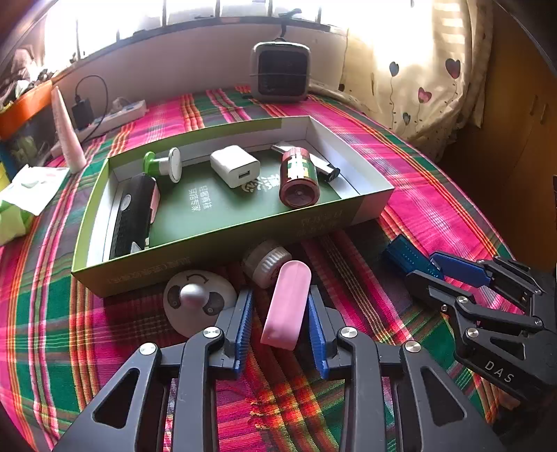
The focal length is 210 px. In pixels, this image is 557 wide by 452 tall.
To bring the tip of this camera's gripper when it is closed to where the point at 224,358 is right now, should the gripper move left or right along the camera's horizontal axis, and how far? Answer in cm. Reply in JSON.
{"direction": "left", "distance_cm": 2.0}

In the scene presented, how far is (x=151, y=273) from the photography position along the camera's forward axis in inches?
4.44

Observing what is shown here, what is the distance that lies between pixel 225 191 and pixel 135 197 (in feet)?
0.26

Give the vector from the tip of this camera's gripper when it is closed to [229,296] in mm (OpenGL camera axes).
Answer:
(-25, 3, 21)

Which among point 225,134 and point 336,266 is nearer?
point 336,266

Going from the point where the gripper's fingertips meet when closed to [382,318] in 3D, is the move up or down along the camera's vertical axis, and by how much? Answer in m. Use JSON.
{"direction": "down", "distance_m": 0.019}

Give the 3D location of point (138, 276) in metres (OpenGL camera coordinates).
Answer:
(-0.085, -0.025, -0.110)

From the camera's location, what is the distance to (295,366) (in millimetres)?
103

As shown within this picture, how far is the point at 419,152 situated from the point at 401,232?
0.23 meters

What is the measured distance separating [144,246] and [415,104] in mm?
643

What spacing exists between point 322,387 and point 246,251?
9.3 cm

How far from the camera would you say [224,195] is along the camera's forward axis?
7.08 inches

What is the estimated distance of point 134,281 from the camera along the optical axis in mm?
111

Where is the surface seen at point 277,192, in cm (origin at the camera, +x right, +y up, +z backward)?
(-0.1, 3.9, -18.6)

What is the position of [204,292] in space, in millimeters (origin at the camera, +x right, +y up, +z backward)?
(-38, -29, -105)

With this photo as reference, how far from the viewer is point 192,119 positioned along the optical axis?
0.30 m

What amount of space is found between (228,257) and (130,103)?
540 millimetres

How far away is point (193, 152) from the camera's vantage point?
207 millimetres

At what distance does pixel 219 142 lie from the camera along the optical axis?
212 millimetres

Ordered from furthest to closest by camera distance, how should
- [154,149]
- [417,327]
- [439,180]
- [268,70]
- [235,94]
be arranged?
[235,94]
[268,70]
[439,180]
[154,149]
[417,327]

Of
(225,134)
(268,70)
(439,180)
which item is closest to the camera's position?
(225,134)

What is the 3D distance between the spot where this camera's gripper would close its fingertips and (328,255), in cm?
4.7

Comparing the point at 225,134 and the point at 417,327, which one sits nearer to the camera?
the point at 417,327

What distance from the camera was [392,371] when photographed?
0.06 m

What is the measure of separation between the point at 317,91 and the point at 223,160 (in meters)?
0.43

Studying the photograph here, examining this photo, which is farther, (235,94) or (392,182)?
(235,94)

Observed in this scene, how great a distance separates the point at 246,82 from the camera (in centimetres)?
47.0
